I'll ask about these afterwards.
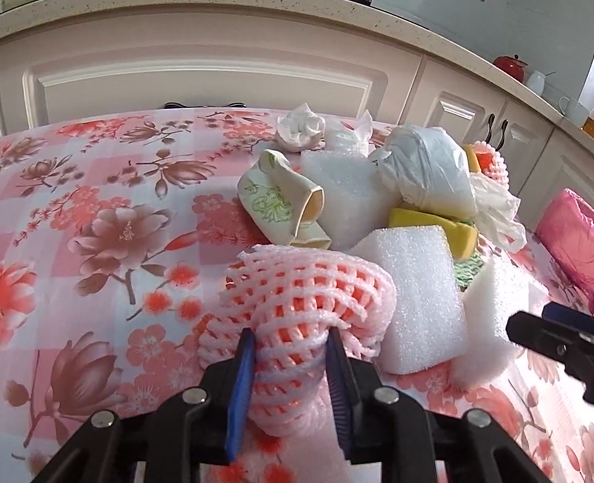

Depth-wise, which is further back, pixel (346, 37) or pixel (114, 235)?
pixel (346, 37)
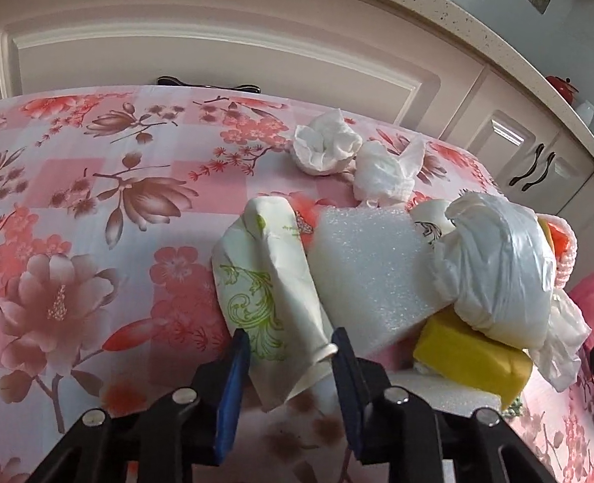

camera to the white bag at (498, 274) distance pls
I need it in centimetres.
11.3
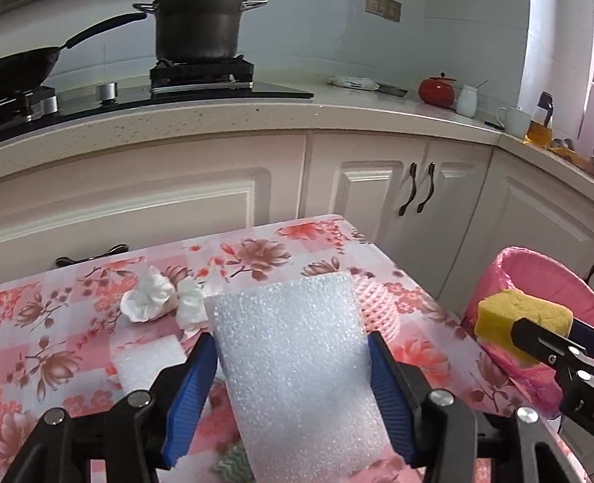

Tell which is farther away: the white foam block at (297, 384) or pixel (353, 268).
pixel (353, 268)
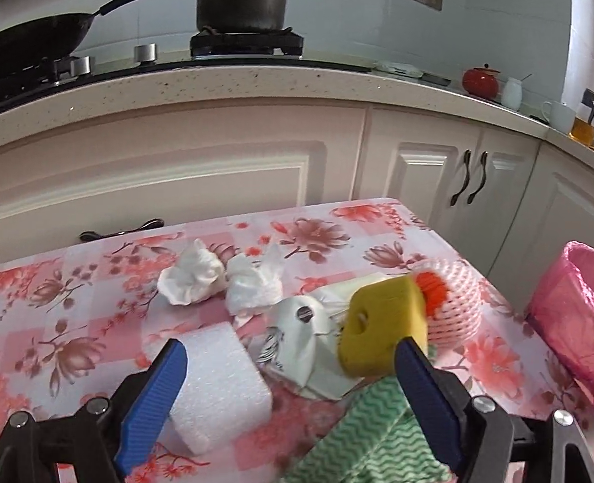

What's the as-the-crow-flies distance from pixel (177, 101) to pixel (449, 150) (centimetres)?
48.9
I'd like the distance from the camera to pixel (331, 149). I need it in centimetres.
44.9
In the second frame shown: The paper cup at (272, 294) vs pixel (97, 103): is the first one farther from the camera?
No
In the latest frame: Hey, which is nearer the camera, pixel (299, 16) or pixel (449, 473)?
pixel (449, 473)
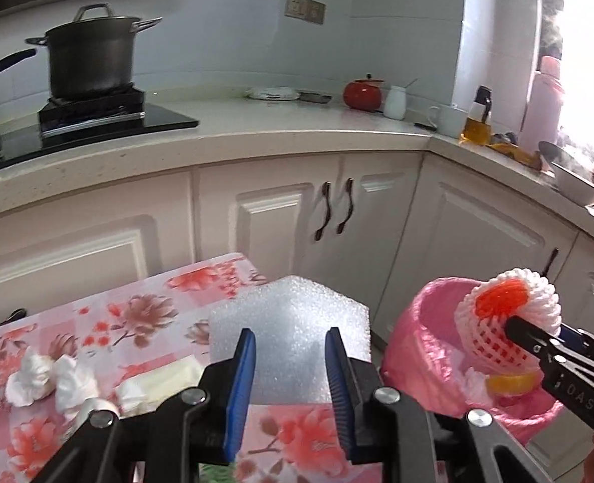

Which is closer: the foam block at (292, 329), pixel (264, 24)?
foam block at (292, 329)
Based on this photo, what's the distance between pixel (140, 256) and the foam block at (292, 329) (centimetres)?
38.2
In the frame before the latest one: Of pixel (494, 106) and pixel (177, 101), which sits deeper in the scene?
pixel (494, 106)
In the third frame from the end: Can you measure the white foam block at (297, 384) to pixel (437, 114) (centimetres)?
75.4
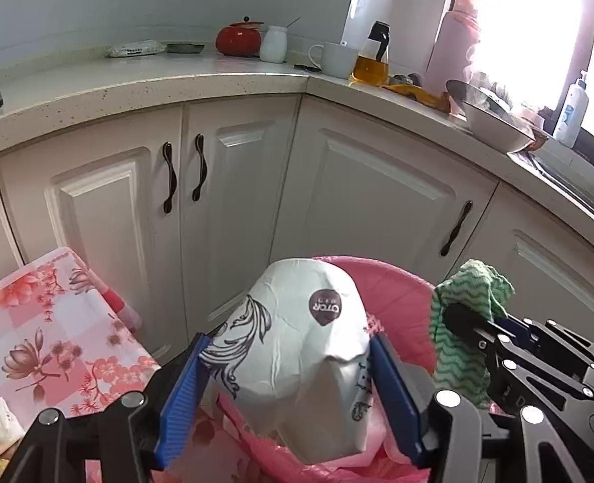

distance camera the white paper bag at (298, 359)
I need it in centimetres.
10.2
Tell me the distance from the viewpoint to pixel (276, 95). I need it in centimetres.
57.9
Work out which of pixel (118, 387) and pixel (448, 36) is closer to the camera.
pixel (118, 387)
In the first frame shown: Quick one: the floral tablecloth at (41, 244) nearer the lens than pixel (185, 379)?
No
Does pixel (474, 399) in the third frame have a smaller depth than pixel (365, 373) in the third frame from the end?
No
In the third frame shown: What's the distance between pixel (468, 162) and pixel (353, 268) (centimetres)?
53.5
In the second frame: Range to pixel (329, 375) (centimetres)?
15.3
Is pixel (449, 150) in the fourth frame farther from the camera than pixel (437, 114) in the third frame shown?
No
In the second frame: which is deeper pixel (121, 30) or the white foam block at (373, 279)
pixel (121, 30)
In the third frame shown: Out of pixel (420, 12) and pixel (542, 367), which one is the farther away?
pixel (420, 12)
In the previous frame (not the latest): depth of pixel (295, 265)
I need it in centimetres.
66.1
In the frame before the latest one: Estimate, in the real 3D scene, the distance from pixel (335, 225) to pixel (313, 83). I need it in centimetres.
73.4
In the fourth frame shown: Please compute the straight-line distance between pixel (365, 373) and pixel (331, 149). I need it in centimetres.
34.5
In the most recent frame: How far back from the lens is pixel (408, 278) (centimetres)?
32.1
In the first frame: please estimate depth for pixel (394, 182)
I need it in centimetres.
21.2
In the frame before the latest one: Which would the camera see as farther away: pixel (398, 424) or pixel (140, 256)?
pixel (140, 256)
